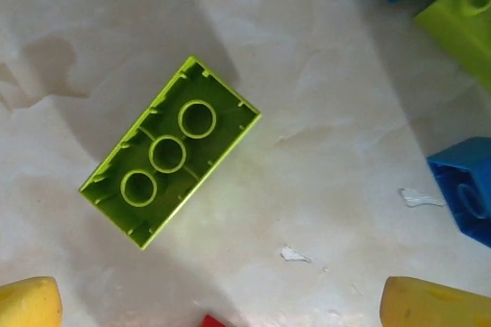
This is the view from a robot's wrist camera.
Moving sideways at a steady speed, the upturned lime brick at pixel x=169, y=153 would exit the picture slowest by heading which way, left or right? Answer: Right.
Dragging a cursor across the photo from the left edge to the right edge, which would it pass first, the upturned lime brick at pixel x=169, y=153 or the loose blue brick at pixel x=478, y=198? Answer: The upturned lime brick.
